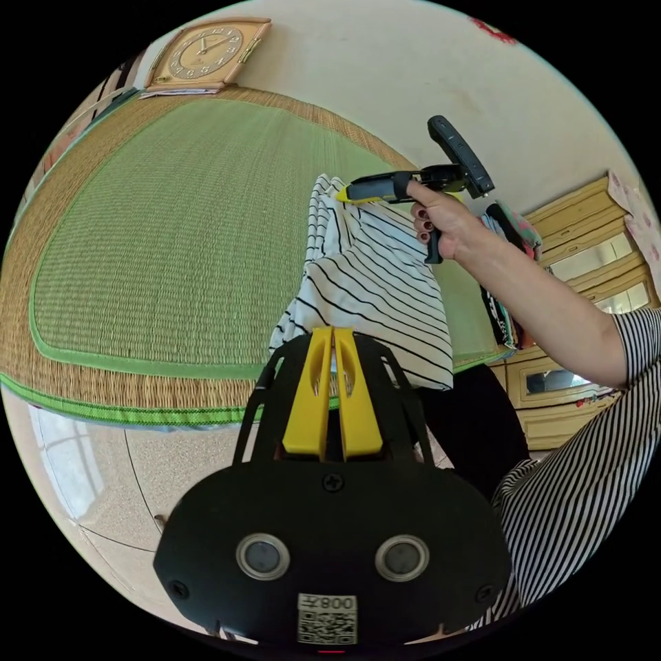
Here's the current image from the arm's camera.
Input: Please report the distance between the lens and the striped short sleeve at x=374, y=278.
Output: Depth: 25.6 centimetres.
Input: Report the depth value at the surface at x=306, y=310.
Output: It's 17.9 centimetres away.
Input: What's the range from the camera to the green mat at x=172, y=241?
Output: The green mat at x=172, y=241 sits about 15.3 centimetres away.
Input: how far is it the surface at x=376, y=237 to the striped short sleeve at x=374, y=278
Output: Roughly 9.5 centimetres.
Input: What's the range from the camera to the surface at x=376, y=237?
Output: Roughly 29.4 centimetres.
Input: Please report the distance between the lens and the surface at x=223, y=246.
Output: About 18.5 centimetres from the camera.
